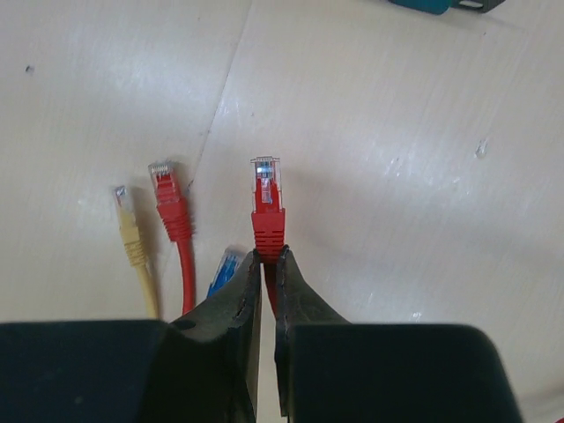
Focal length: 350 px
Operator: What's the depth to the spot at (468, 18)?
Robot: 0.173 metres from the camera.
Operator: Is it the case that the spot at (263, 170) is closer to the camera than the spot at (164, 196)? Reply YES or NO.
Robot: YES.
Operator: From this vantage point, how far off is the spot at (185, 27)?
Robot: The depth is 0.177 metres.
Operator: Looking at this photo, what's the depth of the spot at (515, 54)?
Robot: It's 0.175 metres away.
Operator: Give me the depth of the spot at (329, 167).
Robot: Close to 0.186 metres.
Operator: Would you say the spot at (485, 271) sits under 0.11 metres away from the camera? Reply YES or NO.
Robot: NO.
